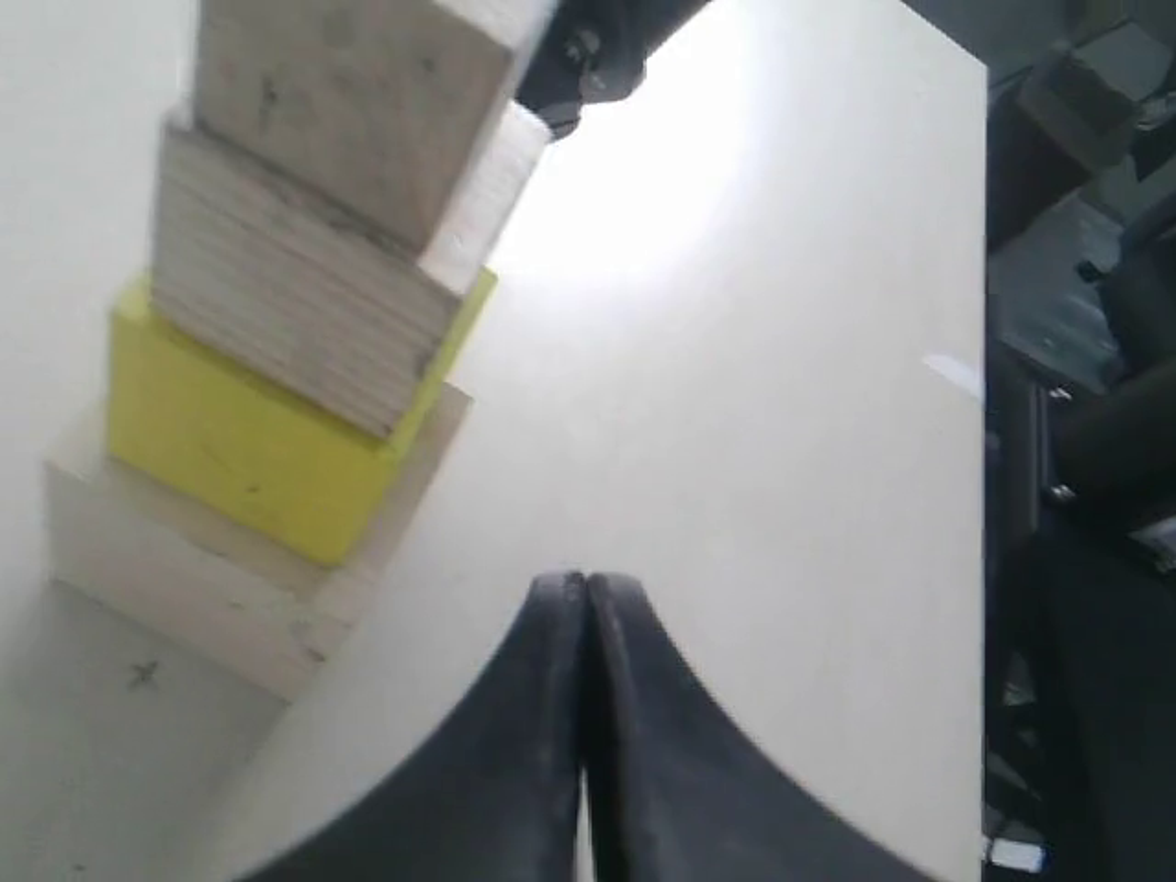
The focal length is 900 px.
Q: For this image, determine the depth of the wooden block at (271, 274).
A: about 152 mm
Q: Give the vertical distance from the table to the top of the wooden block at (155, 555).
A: about 84 mm
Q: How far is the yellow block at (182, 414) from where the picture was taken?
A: about 186 mm
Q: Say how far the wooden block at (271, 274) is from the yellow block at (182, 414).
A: about 51 mm
